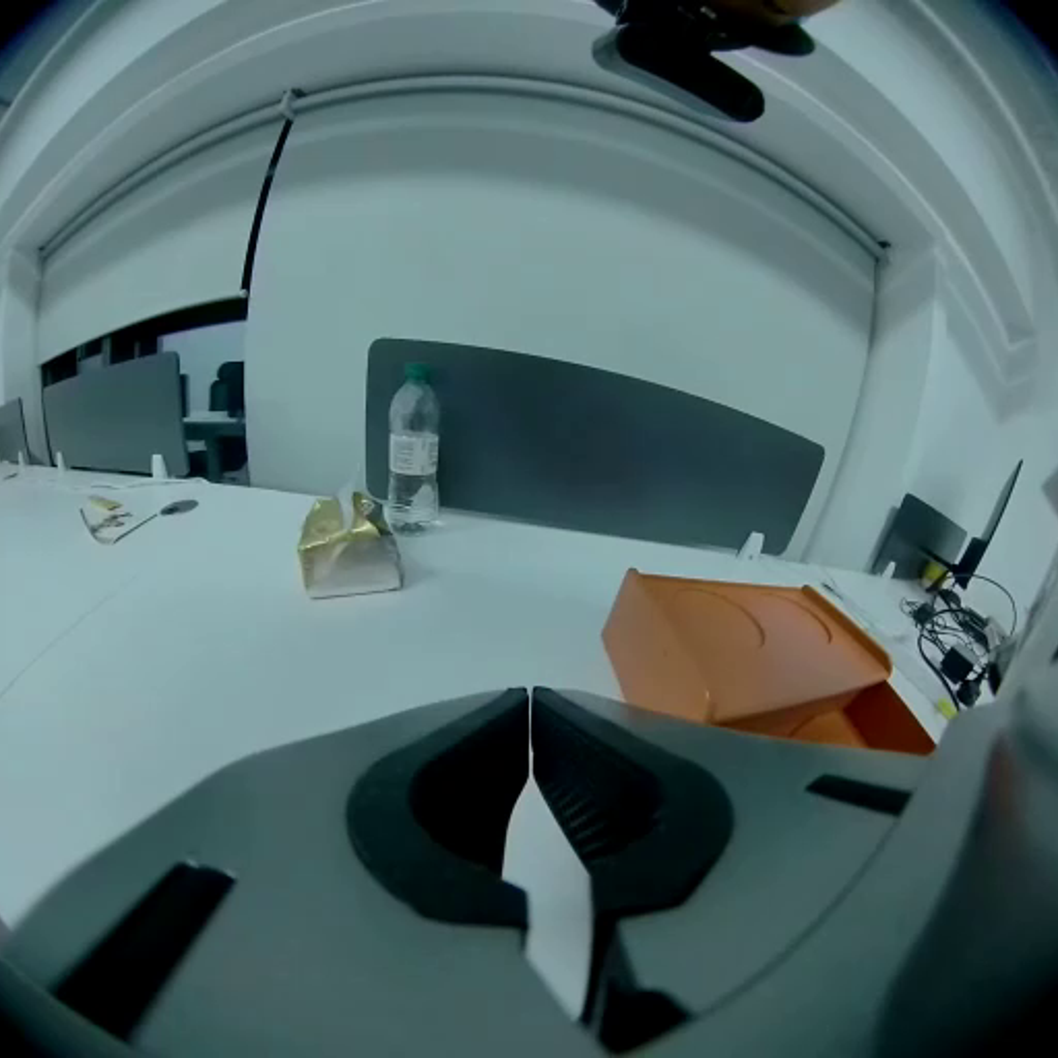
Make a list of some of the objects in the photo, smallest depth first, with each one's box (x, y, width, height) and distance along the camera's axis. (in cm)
- orange plastic box: [603, 570, 331, 184], 19.6 cm
- gold foil bag: [298, 492, 105, 107], 27.6 cm
- clear plastic bottle: [386, 364, 54, 169], 36.3 cm
- dark grey desk divider: [366, 339, 458, 215], 45.6 cm

